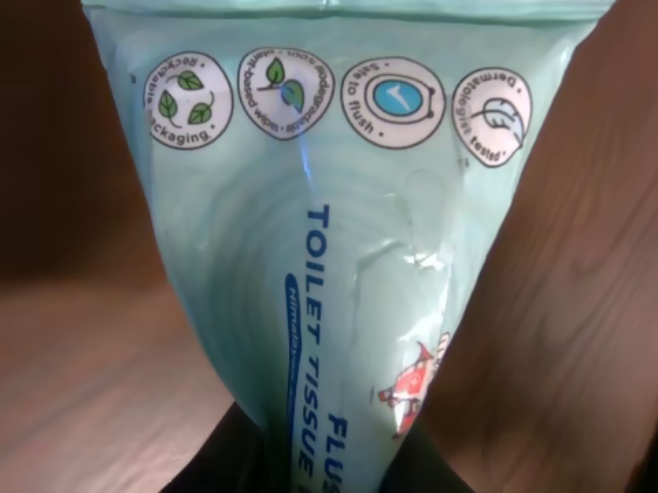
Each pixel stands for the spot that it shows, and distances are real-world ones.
Q: What's the length of the vector from the spot at (572, 304) to the spot at (163, 278)?
A: 30.2 centimetres
Q: The spot at (444, 19) or the spot at (77, 349): which one is nearer the camera?
A: the spot at (444, 19)
Q: Along the optical axis, what's the offset from the spot at (163, 278) to the spot at (572, 304)?
A: 17.1 centimetres
